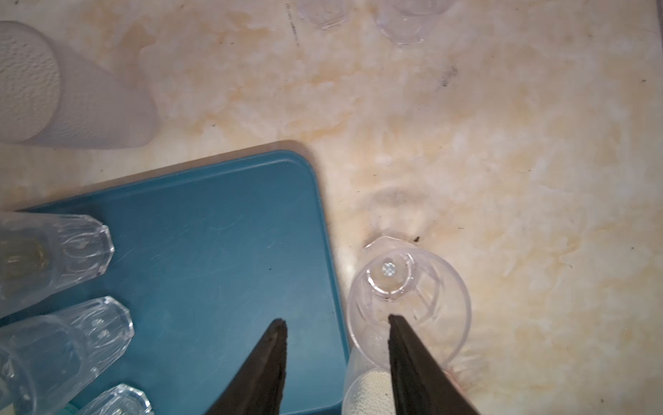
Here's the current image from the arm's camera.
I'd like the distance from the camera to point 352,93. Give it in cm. 25.0 cm.
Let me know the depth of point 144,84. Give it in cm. 26.4 cm.
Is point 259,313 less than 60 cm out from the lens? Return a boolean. True
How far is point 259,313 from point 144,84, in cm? 26.4 cm.
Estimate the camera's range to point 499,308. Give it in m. 0.251 m.
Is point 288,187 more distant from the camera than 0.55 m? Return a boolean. False
